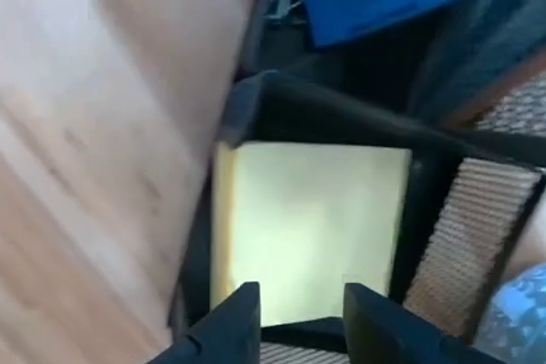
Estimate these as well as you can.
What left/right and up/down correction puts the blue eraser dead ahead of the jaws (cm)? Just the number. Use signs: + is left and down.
(-1.4, -7.3)

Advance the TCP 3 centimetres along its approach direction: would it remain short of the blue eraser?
yes

